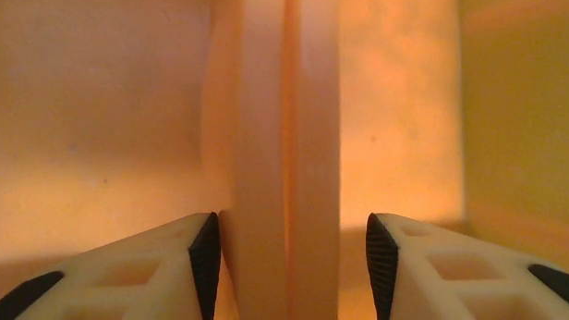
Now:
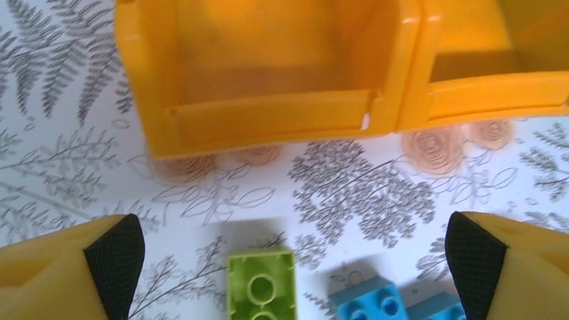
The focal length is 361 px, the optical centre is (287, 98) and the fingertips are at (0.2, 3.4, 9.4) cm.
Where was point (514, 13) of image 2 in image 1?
[479, 172]
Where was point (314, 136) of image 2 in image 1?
out of view
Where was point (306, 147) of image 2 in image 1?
out of view
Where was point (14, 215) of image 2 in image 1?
out of view
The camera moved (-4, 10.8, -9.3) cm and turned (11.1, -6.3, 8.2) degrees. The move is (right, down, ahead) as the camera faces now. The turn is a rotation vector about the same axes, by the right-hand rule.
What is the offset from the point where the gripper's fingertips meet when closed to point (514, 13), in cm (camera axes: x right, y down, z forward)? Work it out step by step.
In image 1: (479, 172)
Lens distortion: small
Corrected for the turn = (479, 172) rotated by (-11.1, 6.3, -8.2) degrees = (562, 221)
Parallax in y = 221 - 13 = 208 px
Pixels from centre = 221 - 98 = 123 px
Depth = (focal length * move down - pixels from centre * move ahead) / parallax = (361 * 10.8 - 123 * (-9.3)) / 208 = (3898.8 - (-1143.9)) / 208 = 5042.7 / 208 = 24.2 cm
Right of the camera ≈ 15.4 cm
Down from the camera ≈ -5.8 cm
From the fingertips = (right, down, depth) - fingertips = (15.4, -5.8, 24.2) - (0.2, 3.4, 9.4) = (15.2, -9.2, 14.8) cm
If I closed now, would that point be between the fingertips? no
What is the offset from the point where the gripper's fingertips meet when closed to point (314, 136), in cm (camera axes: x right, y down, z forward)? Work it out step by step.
In image 1: out of view, so can't triangulate
Estimated depth ≈ 18.0 cm
Right of the camera = (x - centre x) * depth / focal length = (314 - 287) * 18.0 / 361 = 1.3 cm
Down from the camera = (y - centre y) * depth / focal length = (136 - 98) * 18.0 / 361 = 1.9 cm
From the fingertips = (right, down, depth) - fingertips = (1.3, 1.9, 18.0) - (0.2, 3.4, 9.4) = (1.1, -1.5, 8.6) cm
If I closed now, would that point be between the fingertips? no
